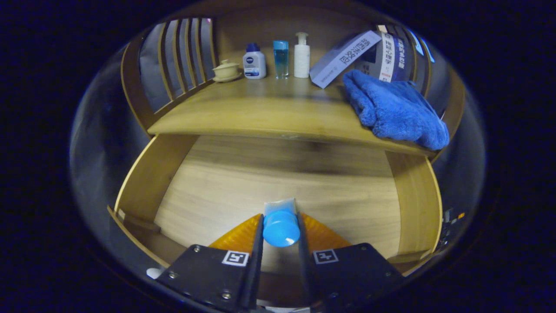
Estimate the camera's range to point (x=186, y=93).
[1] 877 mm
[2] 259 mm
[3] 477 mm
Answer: [2] 259 mm
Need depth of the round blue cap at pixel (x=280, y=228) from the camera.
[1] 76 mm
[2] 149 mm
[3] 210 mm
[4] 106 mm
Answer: [4] 106 mm
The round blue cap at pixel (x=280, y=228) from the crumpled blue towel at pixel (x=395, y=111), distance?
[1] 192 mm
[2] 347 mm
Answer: [1] 192 mm
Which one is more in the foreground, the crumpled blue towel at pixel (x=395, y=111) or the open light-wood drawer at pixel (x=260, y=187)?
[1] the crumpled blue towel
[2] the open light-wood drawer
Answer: [1] the crumpled blue towel
